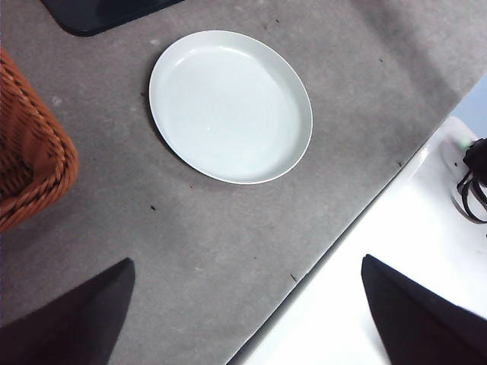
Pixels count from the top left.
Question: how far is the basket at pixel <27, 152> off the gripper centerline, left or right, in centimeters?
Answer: Looks like 18.4 cm to the left.

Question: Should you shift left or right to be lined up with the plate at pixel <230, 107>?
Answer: That's left.

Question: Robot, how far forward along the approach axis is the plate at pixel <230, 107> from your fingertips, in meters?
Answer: 0.295 m ahead.

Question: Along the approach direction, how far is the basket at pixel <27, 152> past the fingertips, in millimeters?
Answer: Something like 172 mm.

